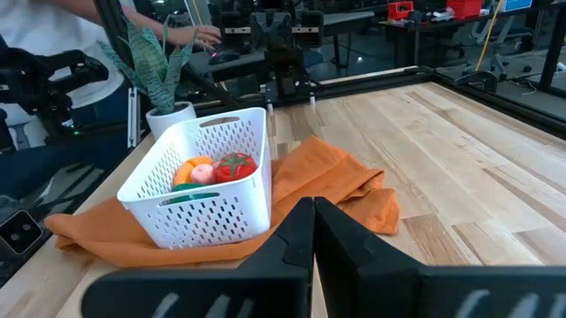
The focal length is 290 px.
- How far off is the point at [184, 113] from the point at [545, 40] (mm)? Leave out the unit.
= 4369
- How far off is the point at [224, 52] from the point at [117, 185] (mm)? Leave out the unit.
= 778
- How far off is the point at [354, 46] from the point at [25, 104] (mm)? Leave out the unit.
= 3169
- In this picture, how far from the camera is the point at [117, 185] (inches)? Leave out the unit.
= 19.3
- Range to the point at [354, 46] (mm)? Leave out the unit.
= 3278
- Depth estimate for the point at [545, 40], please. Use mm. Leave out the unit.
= 3286
